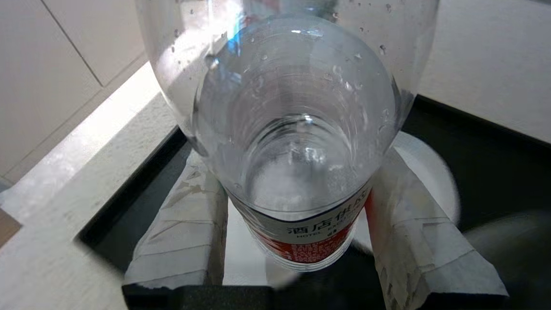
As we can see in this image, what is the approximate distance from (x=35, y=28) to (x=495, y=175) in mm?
1354

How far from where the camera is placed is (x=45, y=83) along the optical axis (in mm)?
1144

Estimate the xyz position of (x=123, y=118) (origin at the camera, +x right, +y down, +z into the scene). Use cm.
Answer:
(-65.1, -15.7, 129.8)

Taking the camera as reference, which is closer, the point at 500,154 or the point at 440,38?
the point at 500,154

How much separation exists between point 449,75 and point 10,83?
4.364ft

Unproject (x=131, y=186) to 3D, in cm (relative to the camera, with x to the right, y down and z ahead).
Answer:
(-10.6, 2.3, 22.4)

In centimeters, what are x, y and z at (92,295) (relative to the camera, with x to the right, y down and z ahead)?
(-11.4, 8.7, 18.8)

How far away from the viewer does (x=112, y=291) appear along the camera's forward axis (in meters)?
0.189

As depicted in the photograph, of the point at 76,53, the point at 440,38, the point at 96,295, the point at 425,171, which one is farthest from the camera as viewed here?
the point at 76,53

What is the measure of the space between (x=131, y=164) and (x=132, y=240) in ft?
0.197

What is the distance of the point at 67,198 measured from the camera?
0.719 ft

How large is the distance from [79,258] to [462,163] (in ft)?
0.909

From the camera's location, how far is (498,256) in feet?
0.645

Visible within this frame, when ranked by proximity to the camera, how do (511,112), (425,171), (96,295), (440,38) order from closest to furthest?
(96,295) < (425,171) < (511,112) < (440,38)

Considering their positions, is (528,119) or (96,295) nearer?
(96,295)

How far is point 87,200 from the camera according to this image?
21.9 centimetres

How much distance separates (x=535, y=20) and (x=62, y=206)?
0.472 m

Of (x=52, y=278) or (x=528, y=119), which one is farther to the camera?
(x=528, y=119)

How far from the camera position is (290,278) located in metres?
0.188

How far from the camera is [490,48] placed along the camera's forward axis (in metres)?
0.301

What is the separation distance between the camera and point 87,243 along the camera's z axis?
0.203m

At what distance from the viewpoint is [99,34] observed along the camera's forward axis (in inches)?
49.28
